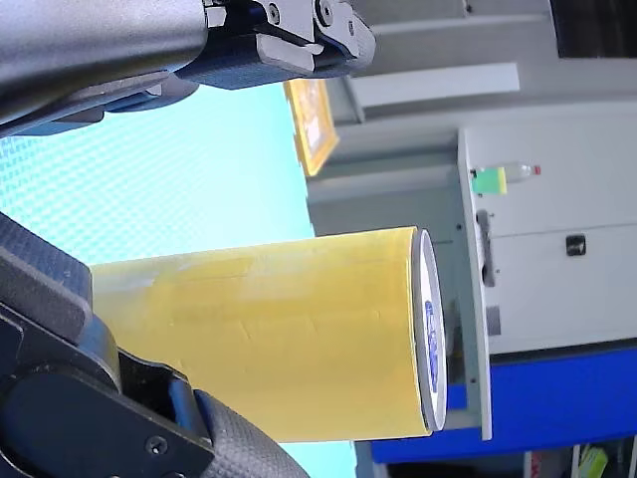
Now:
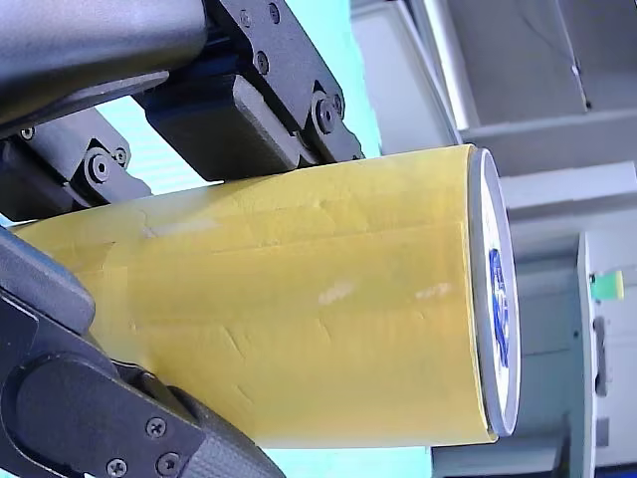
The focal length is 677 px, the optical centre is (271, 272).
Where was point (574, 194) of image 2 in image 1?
[452, 91]
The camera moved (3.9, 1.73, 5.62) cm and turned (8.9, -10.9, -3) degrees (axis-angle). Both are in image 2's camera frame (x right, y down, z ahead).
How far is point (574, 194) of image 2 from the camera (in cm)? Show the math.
In image 1: (452, 91)
Lens distortion: too large to triangulate
Depth by eye ≈ 240.4 cm
